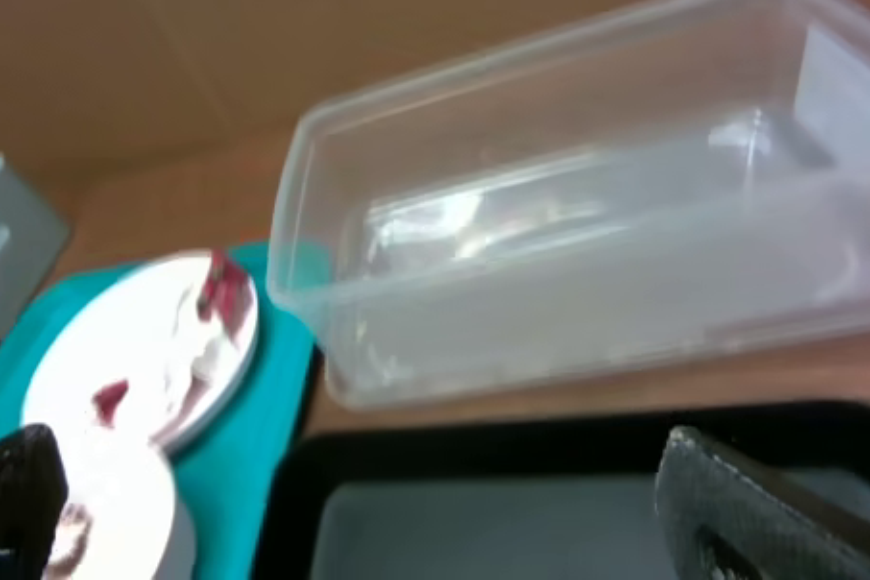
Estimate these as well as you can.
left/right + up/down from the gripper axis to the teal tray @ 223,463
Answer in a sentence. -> It's 0.083 m left and 0.214 m down.
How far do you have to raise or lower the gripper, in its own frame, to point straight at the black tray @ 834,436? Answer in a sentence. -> It's 0.110 m down in the gripper's frame.
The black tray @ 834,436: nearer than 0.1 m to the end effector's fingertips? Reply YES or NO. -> NO.
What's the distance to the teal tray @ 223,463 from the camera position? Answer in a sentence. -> That's 0.377 m.
